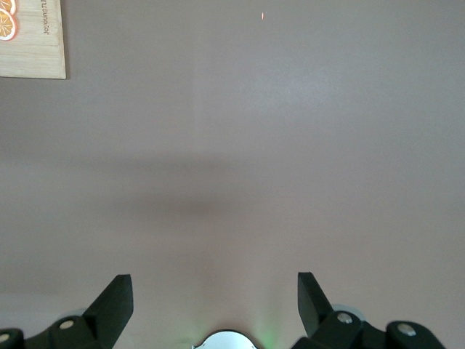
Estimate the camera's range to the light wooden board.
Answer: 22.9 inches
